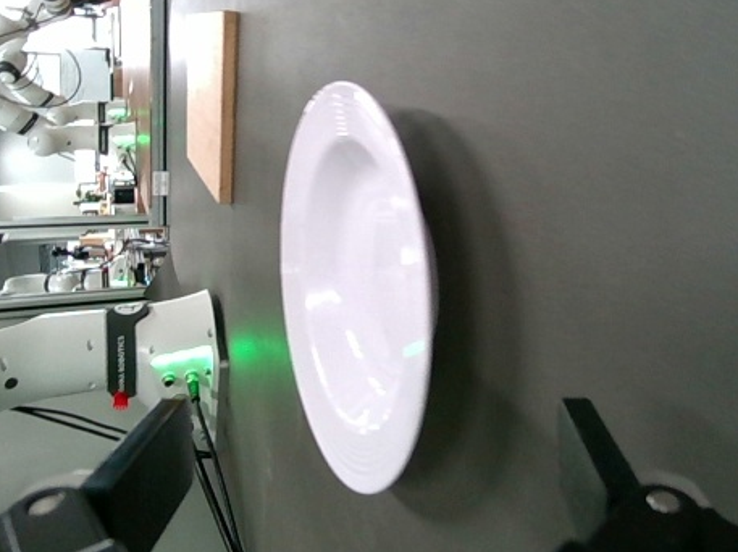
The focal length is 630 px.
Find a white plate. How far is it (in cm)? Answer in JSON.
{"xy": [357, 265], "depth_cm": 37.9}
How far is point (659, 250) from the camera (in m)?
0.19
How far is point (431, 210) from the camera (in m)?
0.32
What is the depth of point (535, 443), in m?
0.24
